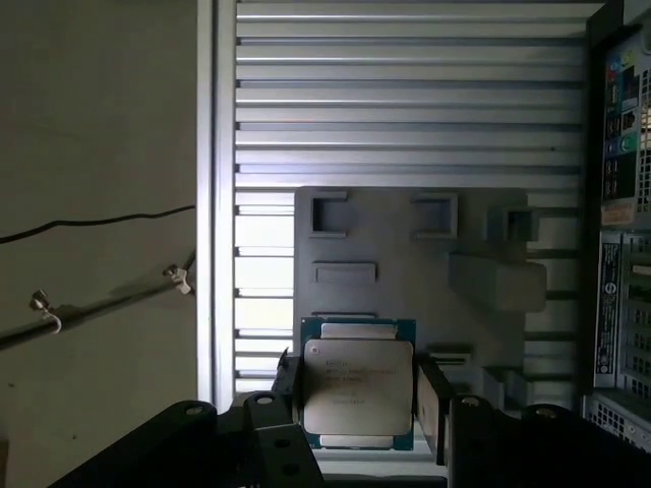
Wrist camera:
nearer item, the cpu at (x=358, y=384) vs the grey plastic tray at (x=407, y=264):
The cpu.
range to the point at (x=255, y=412):
10.8 centimeters.
the point at (x=582, y=309) z distance from camera:
36.6 centimeters.
the point at (x=144, y=245) camera depth:
120.9 centimeters.
depth reading for the point at (x=335, y=299):
37.6 centimeters.
the point at (x=36, y=278) depth:
121.9 centimeters.
range to the point at (x=313, y=133):
37.9 centimeters.
the point at (x=416, y=246) distance to camera:
37.4 centimeters.
